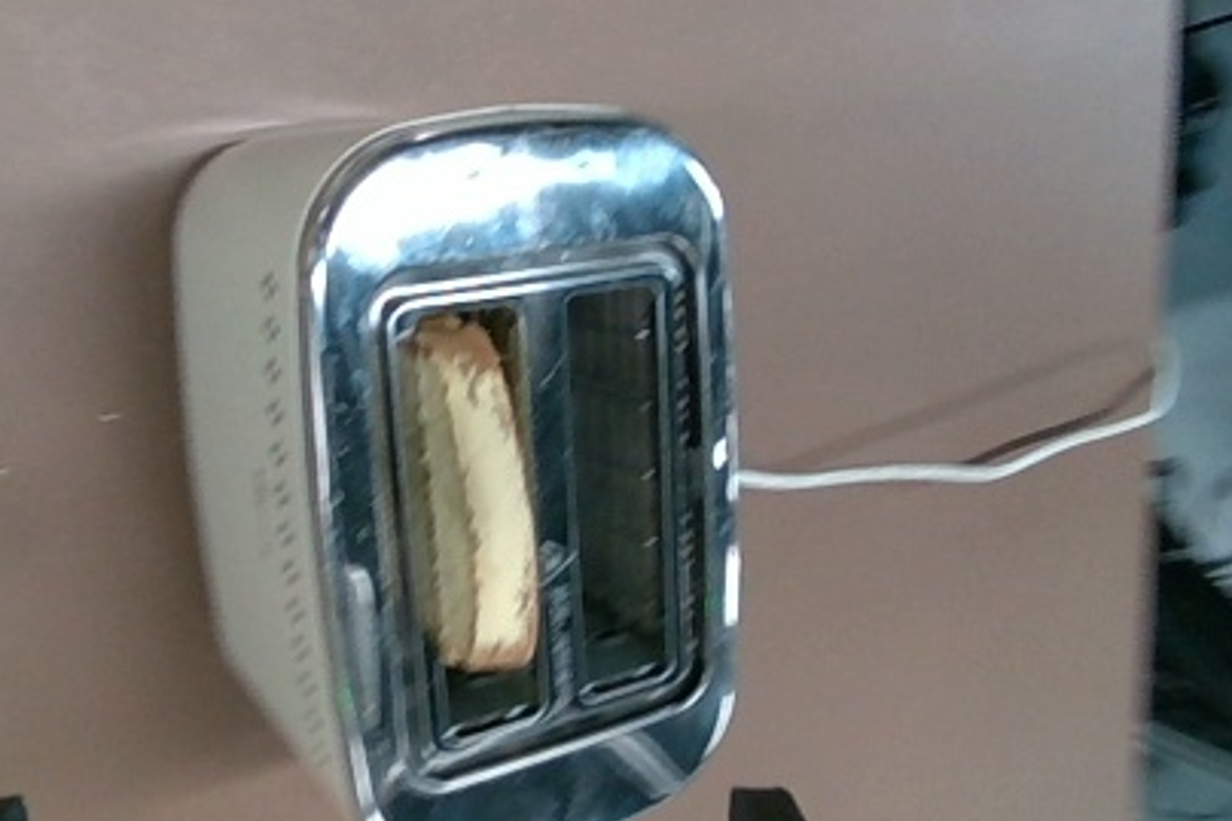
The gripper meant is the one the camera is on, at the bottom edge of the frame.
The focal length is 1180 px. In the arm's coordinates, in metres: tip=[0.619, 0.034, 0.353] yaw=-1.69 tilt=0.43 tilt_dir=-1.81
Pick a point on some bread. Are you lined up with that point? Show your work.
Bread: pixel (471, 514)
Spot straight below the gripper: (71, 405)
Error right in the picture: about 0.088 m
Error up in the picture: about -0.008 m
Picture right, in the arm's axes = (cos(yaw), sin(yaw)) = (cos(-1.69), sin(-1.69)) = (-0.119, -0.993)
Picture up, in the arm's axes = (-sin(yaw), cos(yaw)) = (0.993, -0.119)
Move = error right * picture right + error up * picture up = 0.088 * (-0.119, -0.993) + (-0.008) * (0.993, -0.119) = (-0.018, -0.086) m
Target = tip + move = (0.619, 0.034) + (-0.018, -0.086) = (0.601, -0.052) m
Length of the move = sqrt((-0.018)^2 + (-0.086)^2) = 0.088 m
Lined up (within 0.02 m)? 0.088 >= 0.02, so no
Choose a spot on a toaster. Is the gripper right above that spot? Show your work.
Toaster: pixel (559, 227)
Spot straight below the gripper: (71, 405)
Error right in the picture: about 0.125 m
Error up in the picture: about 0.073 m
Picture right, in the arm's axes = (cos(yaw), sin(yaw)) = (cos(-1.69), sin(-1.69)) = (-0.119, -0.993)
Picture up, in the arm's axes = (-sin(yaw), cos(yaw)) = (0.993, -0.119)
Move = error right * picture right + error up * picture up = 0.125 * (-0.119, -0.993) + 0.073 * (0.993, -0.119) = (0.058, -0.133) m
Target = tip + move = (0.619, 0.034) + (0.058, -0.133) = (0.677, -0.099) m
Length of the move = sqrt(0.058^2 + (-0.133)^2) = 0.145 m
Lined up (within 0.02 m)? 0.145 >= 0.02, so no
